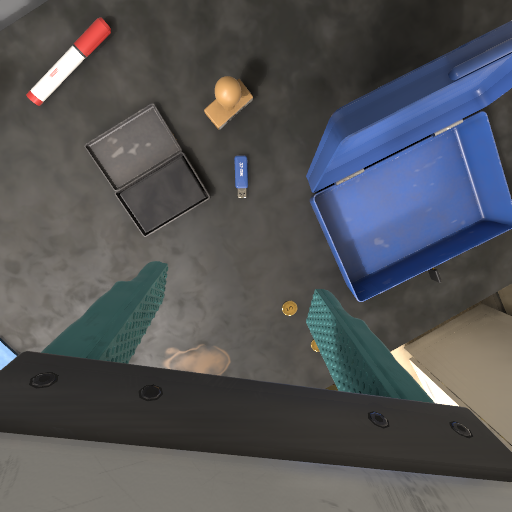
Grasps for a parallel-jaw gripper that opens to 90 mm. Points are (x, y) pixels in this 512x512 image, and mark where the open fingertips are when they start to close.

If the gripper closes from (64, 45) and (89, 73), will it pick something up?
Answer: Yes

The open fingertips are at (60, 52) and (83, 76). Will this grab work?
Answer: Yes

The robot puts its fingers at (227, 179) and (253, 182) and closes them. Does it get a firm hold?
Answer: Yes

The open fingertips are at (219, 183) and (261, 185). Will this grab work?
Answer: Yes

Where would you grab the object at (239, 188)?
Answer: [[222, 174], [259, 179]]

